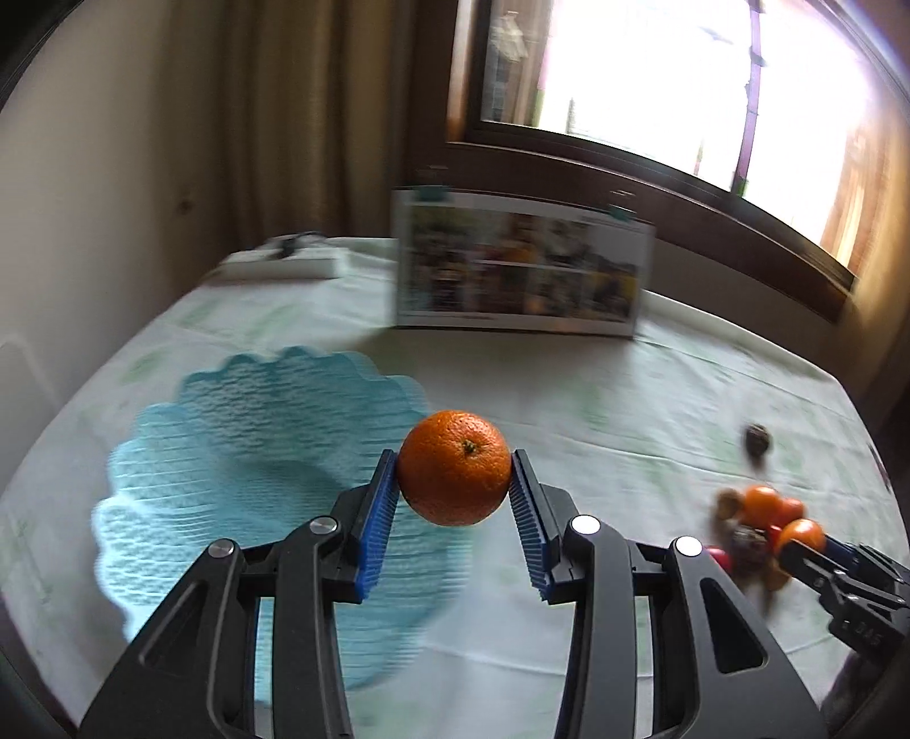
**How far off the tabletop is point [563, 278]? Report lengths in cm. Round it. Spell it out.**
Six centimetres

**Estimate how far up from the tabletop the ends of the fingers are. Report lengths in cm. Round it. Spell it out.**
Nine centimetres

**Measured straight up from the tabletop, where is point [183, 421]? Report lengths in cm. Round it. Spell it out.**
Four centimetres

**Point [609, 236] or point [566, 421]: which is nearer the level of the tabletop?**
Point [566, 421]

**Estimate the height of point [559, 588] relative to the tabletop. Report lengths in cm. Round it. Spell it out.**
Thirteen centimetres

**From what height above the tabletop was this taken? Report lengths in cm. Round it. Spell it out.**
Twenty centimetres

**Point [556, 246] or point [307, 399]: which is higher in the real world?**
Point [556, 246]

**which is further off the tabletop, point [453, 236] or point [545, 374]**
Point [453, 236]

